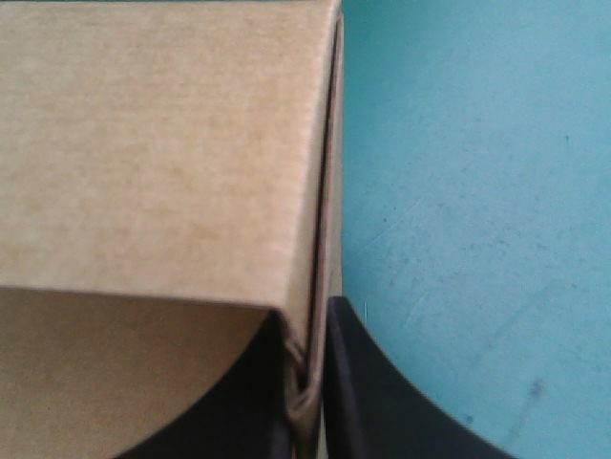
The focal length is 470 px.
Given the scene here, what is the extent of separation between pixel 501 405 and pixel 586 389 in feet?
0.143

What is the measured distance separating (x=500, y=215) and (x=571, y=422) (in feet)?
0.366

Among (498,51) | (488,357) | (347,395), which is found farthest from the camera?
(498,51)

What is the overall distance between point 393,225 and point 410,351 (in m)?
0.072

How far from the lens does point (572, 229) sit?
10.53 inches

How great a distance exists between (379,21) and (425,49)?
3.9 cm

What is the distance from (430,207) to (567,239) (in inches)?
2.99

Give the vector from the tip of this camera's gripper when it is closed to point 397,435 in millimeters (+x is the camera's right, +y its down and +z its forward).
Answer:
(11, -1, -58)

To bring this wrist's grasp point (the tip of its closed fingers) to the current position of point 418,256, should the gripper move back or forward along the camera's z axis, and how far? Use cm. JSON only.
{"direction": "forward", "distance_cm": 15.3}

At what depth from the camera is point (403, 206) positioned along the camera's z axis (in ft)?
0.937

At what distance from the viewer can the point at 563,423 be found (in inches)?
9.49

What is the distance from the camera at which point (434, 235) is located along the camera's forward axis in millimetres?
277

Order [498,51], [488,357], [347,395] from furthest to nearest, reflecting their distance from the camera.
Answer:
[498,51]
[488,357]
[347,395]

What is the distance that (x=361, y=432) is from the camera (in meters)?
0.065

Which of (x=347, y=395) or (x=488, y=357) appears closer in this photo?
(x=347, y=395)

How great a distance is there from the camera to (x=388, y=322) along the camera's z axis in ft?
0.876

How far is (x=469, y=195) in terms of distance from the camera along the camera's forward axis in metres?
0.281

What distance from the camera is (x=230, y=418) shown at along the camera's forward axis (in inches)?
2.72

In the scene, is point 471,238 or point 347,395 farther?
point 471,238

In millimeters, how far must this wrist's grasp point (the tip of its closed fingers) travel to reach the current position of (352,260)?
160

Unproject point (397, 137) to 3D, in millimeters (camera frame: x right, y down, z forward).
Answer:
(59, -45, 300)

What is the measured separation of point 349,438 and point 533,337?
0.225 metres

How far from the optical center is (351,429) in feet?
0.219

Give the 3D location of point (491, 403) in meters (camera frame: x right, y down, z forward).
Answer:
(0.098, 0.102, 0.248)

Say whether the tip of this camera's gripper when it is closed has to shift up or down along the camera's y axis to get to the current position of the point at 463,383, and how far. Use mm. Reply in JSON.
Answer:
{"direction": "down", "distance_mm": 62}

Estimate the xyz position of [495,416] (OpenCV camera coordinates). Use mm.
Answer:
(99, 108, 246)

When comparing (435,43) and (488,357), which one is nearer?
(488,357)
